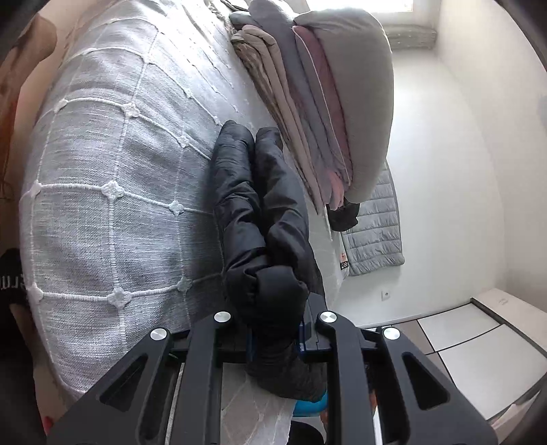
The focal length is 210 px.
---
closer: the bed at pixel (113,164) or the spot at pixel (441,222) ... bed at pixel (113,164)
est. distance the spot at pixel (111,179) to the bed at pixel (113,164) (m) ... 0.01
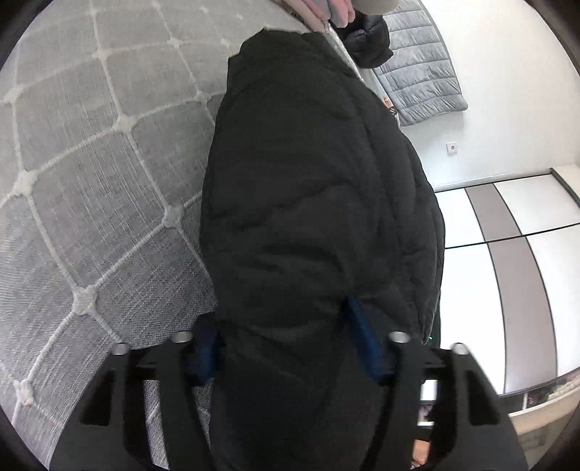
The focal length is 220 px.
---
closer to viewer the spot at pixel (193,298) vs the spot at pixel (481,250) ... spot at pixel (193,298)
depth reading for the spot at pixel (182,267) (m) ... 0.11
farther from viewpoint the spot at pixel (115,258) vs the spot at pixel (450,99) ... spot at pixel (450,99)
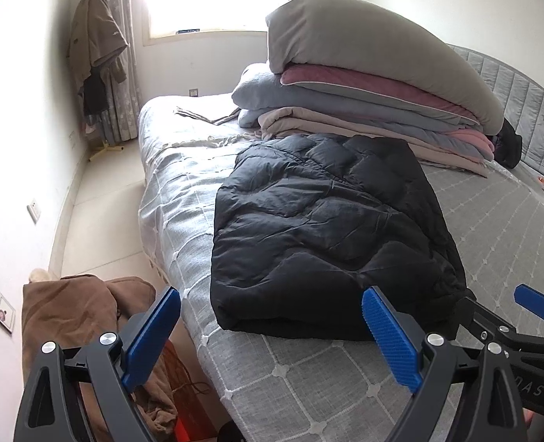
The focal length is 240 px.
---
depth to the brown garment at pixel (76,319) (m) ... 0.25
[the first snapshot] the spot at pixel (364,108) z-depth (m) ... 0.55
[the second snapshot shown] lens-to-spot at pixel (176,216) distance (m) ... 0.11
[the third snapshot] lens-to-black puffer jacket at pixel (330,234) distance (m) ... 0.20
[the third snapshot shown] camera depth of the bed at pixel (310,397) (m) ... 0.17
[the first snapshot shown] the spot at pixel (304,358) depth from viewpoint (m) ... 0.07
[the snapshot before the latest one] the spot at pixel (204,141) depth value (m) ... 0.13
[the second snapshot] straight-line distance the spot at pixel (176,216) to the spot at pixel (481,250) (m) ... 1.45
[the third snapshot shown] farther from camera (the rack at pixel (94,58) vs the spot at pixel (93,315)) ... rack at pixel (94,58)
